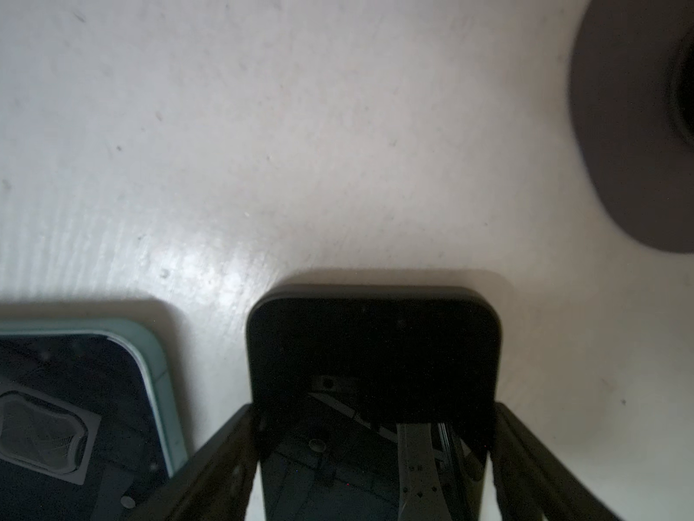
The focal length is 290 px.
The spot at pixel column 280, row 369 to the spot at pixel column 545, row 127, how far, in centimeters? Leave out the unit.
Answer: 9.8
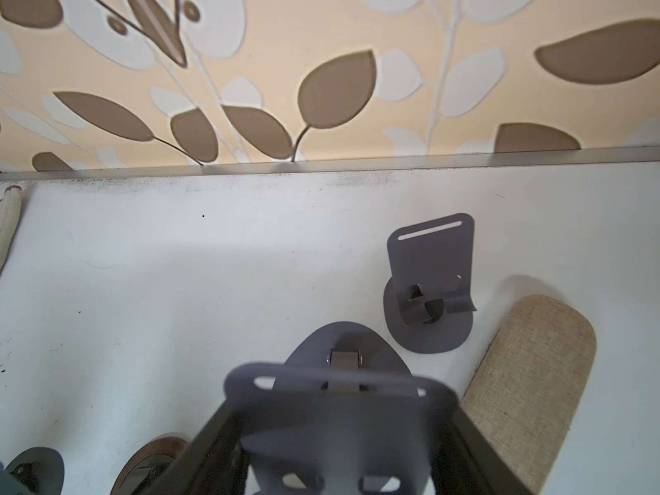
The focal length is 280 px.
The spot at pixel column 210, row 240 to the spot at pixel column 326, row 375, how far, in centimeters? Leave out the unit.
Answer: 34.6
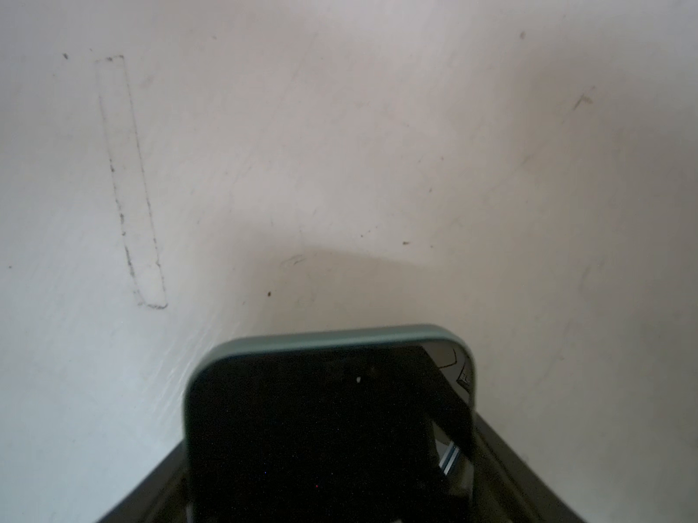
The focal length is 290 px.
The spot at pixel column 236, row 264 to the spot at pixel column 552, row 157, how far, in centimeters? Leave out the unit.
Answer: 11.2
